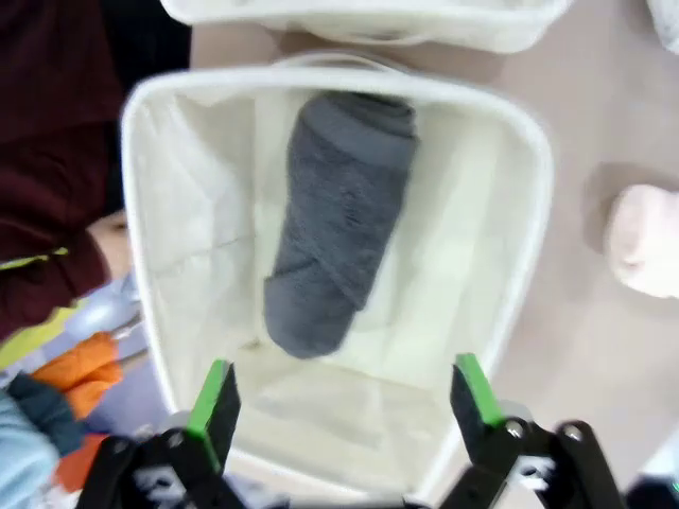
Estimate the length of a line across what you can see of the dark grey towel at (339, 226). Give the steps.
Real span ≈ 7.2 cm
Opposite edges: (285, 213), (388, 238)
Span in the image = sqrt((388 - 285)^2 + (238 - 213)^2) = 106 px
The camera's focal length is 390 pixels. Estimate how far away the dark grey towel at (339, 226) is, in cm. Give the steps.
Depth = focal length * real span / span in the image = 390 * 7.2 / 106 = 26.5 cm
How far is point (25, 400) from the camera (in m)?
0.973
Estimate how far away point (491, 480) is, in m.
0.073
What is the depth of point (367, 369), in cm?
37.2
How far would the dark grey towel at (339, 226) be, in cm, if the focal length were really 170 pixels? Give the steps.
Depth = focal length * real span / span in the image = 170 * 7.2 / 106 = 11.5 cm
